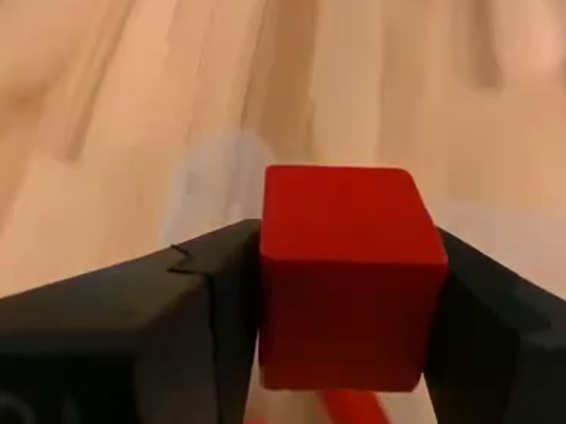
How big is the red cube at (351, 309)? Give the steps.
Real size ≈ 4.3 cm
Edges: (350, 389), (355, 167)
Size in pixels = √((355 - 350)² + (389 - 167)²) = 222 px
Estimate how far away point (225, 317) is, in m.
0.070
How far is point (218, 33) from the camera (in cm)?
29.5
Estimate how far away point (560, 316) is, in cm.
6.3
